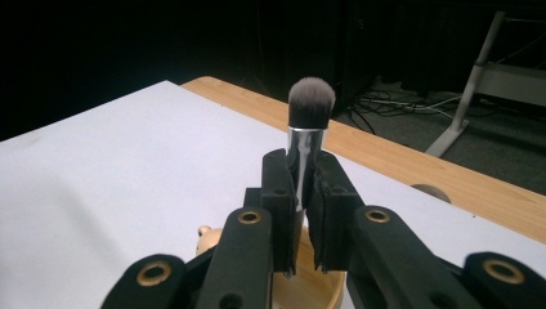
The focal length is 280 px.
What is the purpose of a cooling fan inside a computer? A cooling fan moves air through the computer to carry heat away from its components.
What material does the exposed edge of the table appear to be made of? Wood or a wood-like laminate
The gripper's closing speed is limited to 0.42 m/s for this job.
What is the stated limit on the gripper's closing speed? The gripper's closing speed is limited to 0.42 m/s.
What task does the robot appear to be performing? Handling a makeup brush with a gripper
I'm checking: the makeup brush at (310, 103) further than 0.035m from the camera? yes
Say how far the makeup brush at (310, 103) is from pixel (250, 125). approximately 0.37m
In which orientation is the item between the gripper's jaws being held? Upright, with the bristles on top
